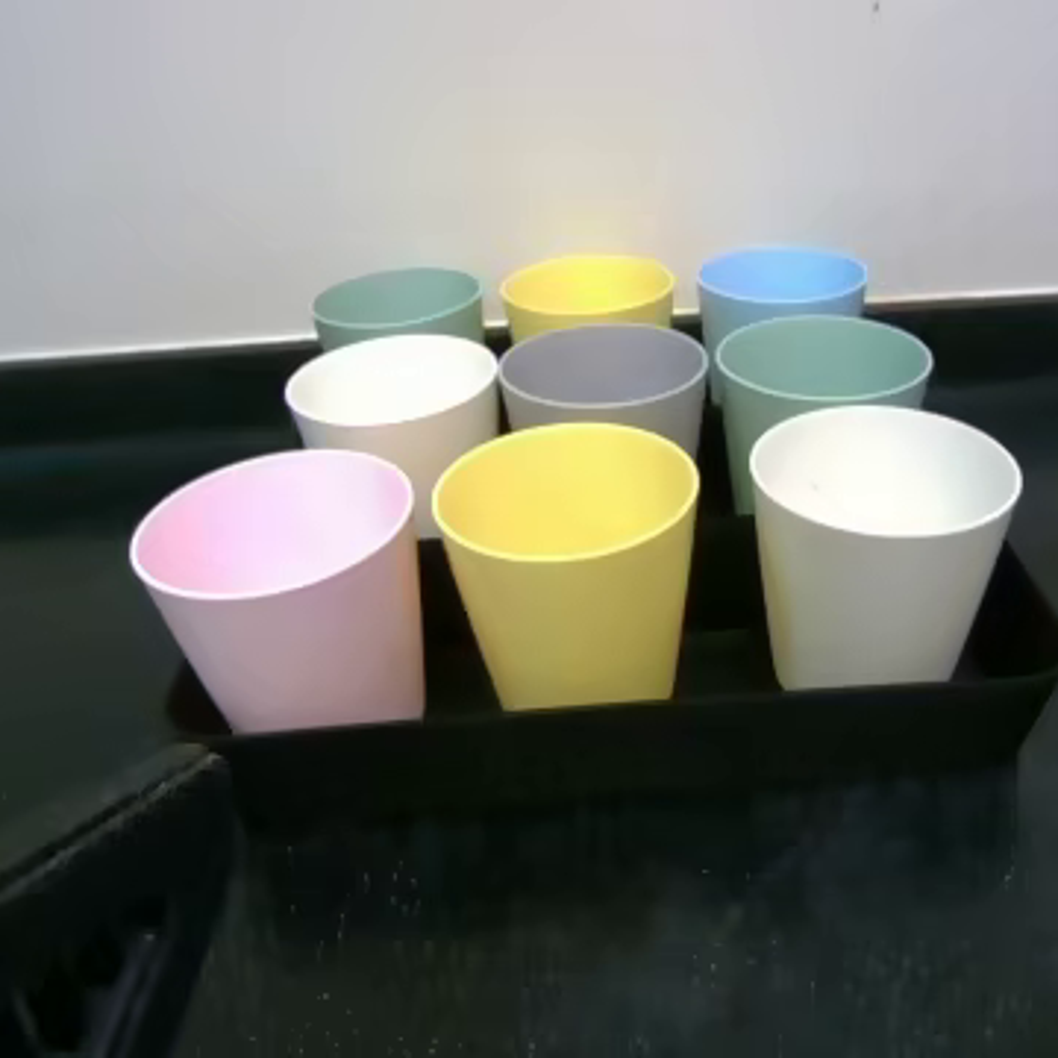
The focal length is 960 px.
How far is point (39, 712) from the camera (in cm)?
32.8
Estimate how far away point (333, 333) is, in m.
0.390
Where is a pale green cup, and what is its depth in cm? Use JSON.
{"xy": [803, 365], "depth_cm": 36.6}
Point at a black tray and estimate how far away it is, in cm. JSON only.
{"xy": [736, 736], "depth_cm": 26.6}
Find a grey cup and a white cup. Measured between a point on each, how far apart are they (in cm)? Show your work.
Grey cup: pixel (606, 371), depth: about 35.8 cm
White cup: pixel (886, 483), depth: about 29.5 cm
Difference in the image plane: about 9.9 cm
Depth difference = 35.8 - 29.5 = 6.3 cm
Straight-line distance = sqrt(difference in the image plane^2 + depth difference^2) = sqrt(9.9^2 + 6.3^2) = 11.7 cm
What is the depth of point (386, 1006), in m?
0.232
